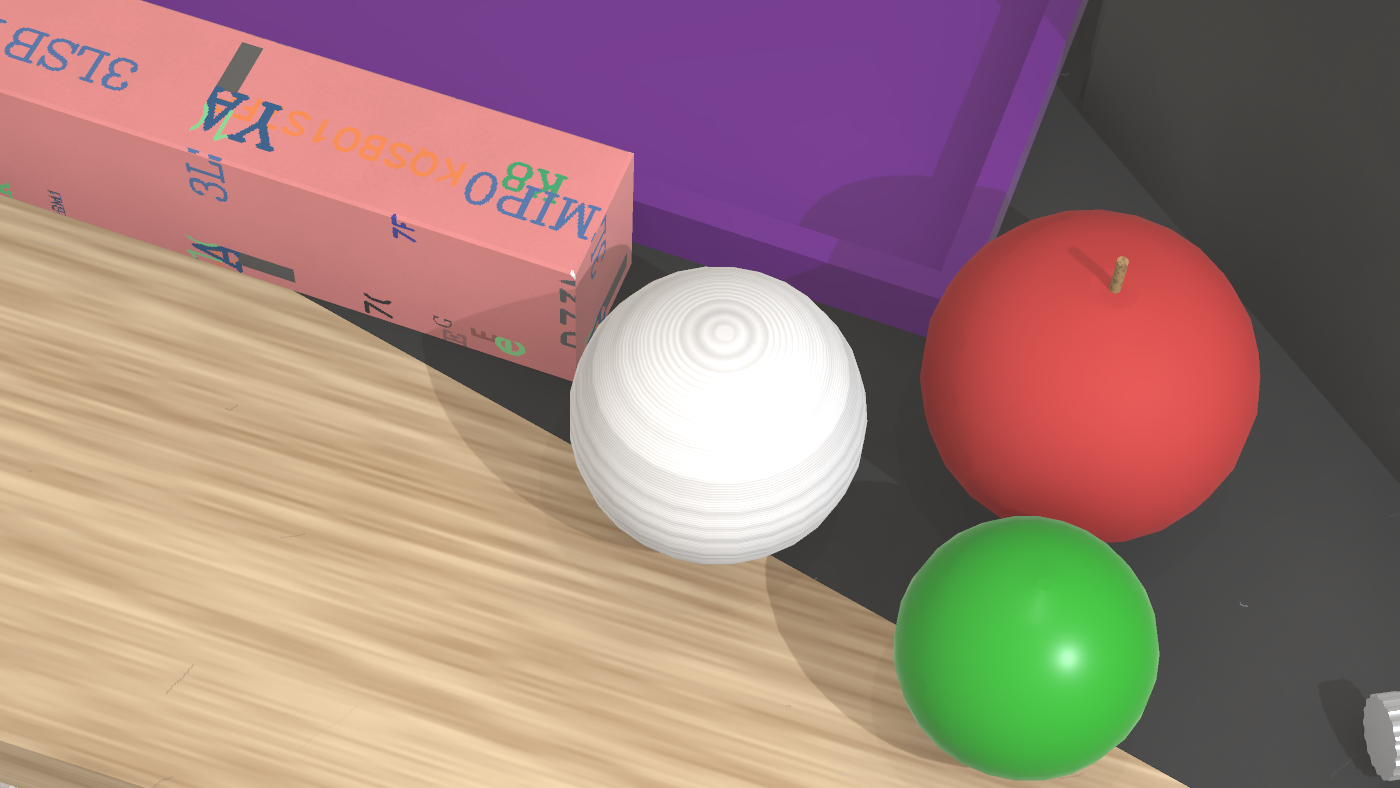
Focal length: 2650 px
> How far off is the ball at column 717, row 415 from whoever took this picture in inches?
22.0
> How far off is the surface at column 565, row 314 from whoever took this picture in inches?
24.1
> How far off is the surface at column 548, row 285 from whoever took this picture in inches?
23.8
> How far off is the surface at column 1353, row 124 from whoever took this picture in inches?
22.9
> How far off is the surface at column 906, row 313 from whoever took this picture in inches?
25.3
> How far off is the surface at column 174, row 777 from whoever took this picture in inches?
22.7
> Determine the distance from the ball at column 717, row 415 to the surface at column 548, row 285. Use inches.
2.6
